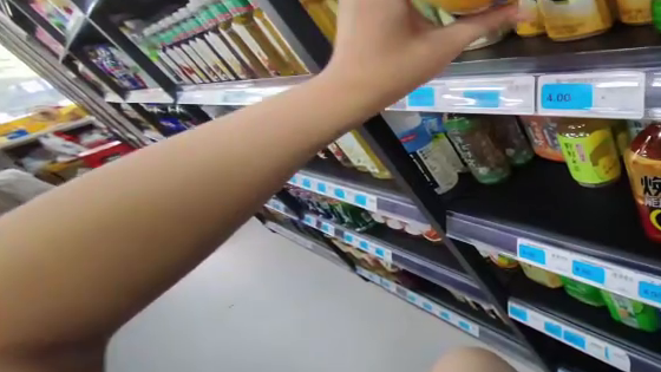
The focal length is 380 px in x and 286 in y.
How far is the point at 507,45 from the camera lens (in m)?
0.381

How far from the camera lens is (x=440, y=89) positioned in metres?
0.326

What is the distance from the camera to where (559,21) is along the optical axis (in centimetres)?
25.8

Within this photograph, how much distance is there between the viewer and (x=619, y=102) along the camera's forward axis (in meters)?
0.176

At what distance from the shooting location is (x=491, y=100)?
0.272m

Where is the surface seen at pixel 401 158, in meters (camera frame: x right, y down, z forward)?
(0.084, -0.044, 0.544)

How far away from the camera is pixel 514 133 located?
0.550 meters

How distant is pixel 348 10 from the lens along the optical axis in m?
0.192

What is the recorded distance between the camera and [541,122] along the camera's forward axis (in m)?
0.502

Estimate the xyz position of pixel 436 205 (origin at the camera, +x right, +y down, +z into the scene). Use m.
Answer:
(0.146, 0.047, 0.602)

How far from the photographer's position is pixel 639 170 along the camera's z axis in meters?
0.277
